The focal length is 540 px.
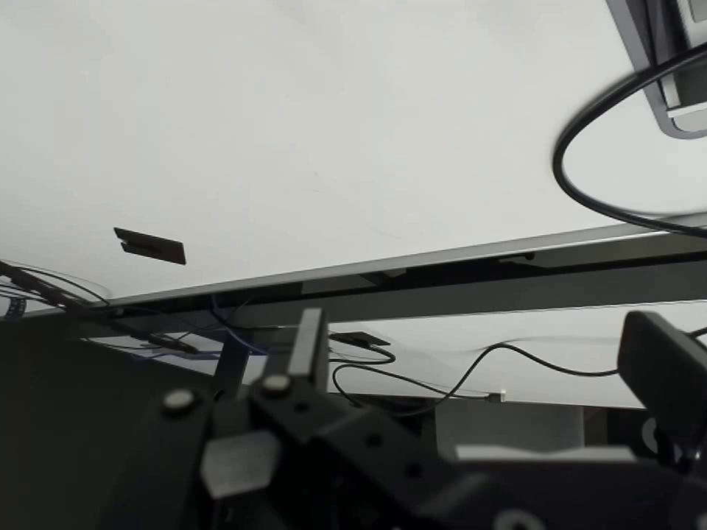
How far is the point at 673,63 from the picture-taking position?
0.27 m

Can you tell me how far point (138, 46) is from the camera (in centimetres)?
32.5

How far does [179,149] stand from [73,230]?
294 millimetres

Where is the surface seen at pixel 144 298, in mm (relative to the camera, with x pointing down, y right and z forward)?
(55, -343, 904)

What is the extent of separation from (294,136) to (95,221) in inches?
13.12

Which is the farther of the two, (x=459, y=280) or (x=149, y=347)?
(x=149, y=347)

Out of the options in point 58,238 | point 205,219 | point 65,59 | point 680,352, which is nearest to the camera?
point 680,352

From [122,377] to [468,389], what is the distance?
42.36 inches

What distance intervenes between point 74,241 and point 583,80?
2.041 feet

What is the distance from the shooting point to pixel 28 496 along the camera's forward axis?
1.48 meters

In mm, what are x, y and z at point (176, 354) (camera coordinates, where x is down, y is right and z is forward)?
(238, -469, 1453)

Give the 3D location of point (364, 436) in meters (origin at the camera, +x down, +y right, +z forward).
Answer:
(0.029, 0.002, 0.091)

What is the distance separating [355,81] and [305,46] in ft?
0.12

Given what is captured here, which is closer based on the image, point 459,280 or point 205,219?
point 205,219

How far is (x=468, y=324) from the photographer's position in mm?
737

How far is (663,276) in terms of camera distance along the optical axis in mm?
540

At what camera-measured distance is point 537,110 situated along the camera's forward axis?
319 millimetres

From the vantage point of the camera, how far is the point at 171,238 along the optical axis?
62.2 cm

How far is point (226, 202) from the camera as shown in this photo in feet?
1.66

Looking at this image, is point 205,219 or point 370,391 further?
point 370,391

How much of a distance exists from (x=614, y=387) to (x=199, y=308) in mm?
764

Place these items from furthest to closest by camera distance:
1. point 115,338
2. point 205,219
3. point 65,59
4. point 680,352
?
point 115,338
point 205,219
point 65,59
point 680,352

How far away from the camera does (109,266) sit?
0.76m
